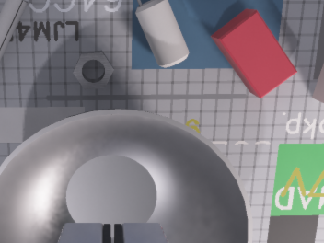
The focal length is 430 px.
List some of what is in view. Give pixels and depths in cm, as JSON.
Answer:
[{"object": "charger", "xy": [161, 28], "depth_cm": 29.5}, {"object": "nut", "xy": [93, 82], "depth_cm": 31.0}, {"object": "block", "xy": [254, 52], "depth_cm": 31.0}, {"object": "bowl", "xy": [112, 191], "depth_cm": 34.4}]

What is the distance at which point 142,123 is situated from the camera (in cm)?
30.3

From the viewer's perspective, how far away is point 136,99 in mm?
331

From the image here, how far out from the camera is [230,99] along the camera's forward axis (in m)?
0.34

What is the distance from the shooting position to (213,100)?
0.34 m

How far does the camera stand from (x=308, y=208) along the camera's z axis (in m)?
0.38

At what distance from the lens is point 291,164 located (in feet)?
1.20
